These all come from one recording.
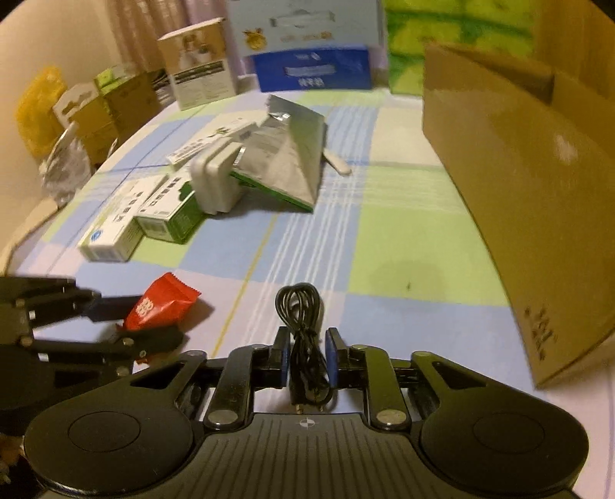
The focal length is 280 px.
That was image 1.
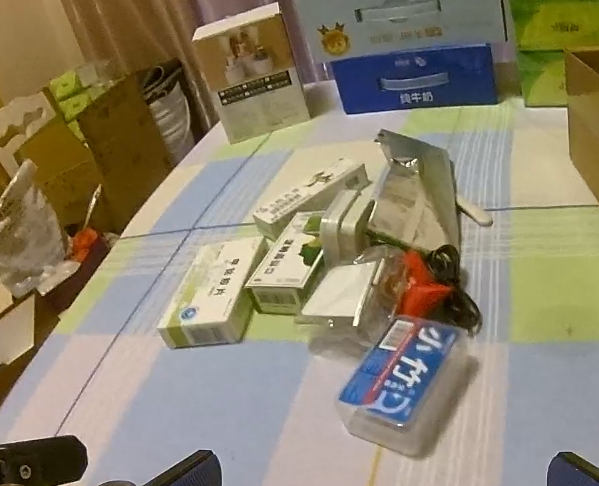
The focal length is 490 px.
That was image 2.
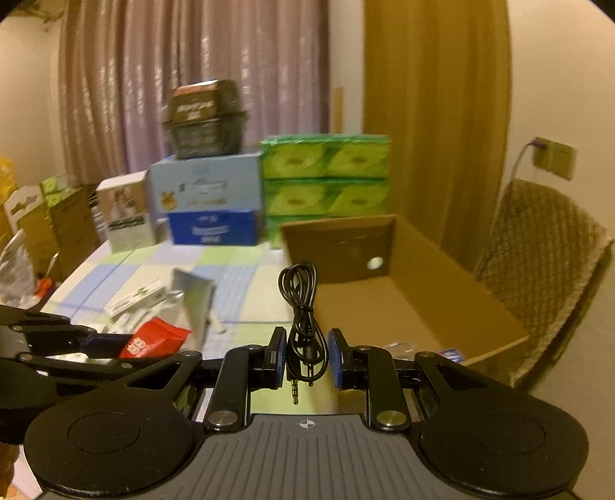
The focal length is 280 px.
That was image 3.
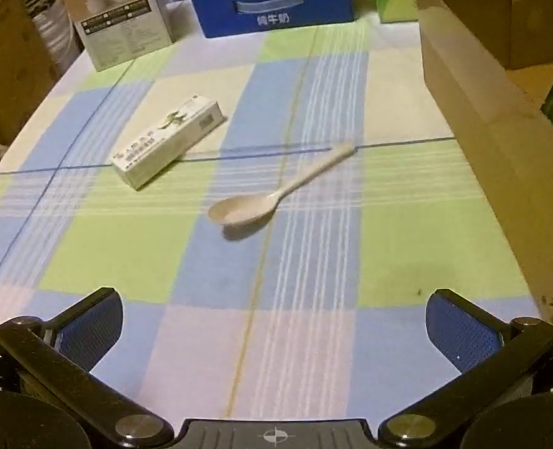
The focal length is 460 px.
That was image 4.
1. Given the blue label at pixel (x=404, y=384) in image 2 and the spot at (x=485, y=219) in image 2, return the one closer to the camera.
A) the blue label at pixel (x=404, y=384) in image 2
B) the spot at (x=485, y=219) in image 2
A)
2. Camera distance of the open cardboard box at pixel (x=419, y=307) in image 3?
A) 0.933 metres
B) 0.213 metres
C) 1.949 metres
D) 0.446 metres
D)
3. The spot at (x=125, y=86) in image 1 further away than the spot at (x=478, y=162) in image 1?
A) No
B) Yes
B)
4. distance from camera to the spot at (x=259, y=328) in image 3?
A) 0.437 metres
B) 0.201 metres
A)
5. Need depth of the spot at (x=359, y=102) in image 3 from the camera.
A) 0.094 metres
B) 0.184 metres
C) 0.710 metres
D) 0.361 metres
C)
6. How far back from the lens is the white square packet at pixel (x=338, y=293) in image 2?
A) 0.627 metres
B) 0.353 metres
B)
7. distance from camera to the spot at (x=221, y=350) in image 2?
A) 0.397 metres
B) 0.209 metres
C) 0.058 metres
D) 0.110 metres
A)
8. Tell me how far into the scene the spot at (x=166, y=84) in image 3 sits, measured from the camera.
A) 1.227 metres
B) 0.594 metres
A)
